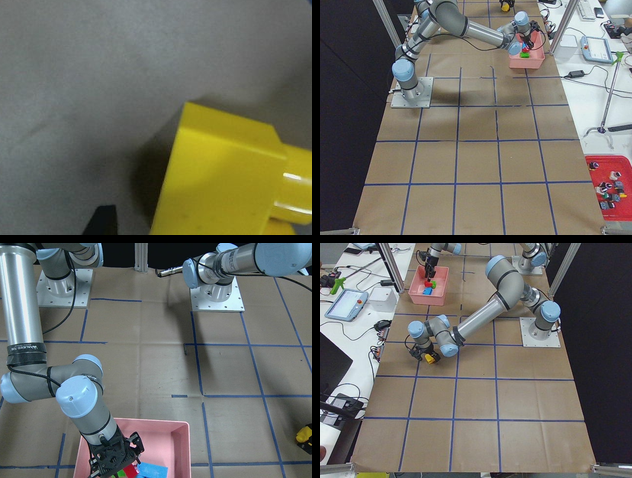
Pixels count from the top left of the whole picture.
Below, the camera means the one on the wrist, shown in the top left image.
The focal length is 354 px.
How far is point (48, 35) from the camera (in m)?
0.14
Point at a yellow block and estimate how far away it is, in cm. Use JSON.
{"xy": [227, 196], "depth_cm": 11.7}
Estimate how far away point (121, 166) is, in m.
0.15
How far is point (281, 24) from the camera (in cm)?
13.4
